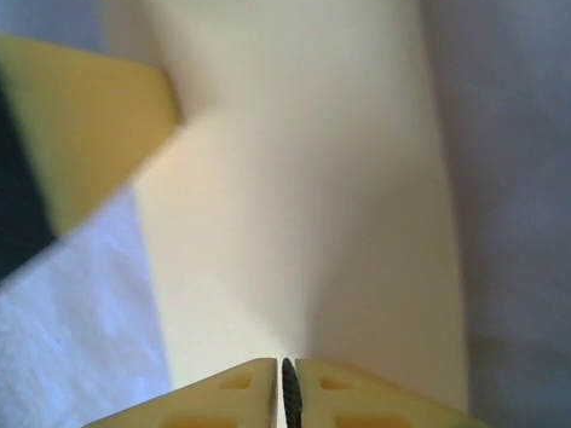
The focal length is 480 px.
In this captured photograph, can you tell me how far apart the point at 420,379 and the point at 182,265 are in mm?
67

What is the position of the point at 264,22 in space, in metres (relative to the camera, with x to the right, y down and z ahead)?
(-0.004, -0.034, 0.084)

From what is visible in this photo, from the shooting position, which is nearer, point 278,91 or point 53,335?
point 278,91

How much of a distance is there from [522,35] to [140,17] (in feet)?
0.274

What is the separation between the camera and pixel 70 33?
0.131m

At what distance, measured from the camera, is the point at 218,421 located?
0.230 feet

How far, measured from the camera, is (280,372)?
0.107 m

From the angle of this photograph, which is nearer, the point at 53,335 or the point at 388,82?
the point at 388,82

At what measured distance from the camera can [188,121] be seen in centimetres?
10.7

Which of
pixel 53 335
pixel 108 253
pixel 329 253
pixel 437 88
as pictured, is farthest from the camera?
pixel 53 335

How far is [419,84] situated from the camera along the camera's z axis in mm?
68

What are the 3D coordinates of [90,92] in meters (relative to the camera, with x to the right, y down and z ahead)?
(-0.035, -0.022, 0.085)

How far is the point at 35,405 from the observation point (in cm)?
27.5

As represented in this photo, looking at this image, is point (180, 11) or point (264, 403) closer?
point (264, 403)

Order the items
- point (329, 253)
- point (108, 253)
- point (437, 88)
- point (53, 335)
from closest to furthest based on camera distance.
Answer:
point (437, 88) < point (329, 253) < point (108, 253) < point (53, 335)

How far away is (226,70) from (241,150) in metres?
0.016

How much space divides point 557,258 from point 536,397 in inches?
0.88

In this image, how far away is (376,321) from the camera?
0.086 metres

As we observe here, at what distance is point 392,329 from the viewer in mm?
84

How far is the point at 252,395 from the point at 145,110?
0.060m

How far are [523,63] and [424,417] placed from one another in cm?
4.9

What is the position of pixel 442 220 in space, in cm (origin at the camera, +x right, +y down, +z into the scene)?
(2.4, 0.1, 7.2)

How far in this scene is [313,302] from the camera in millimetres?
96
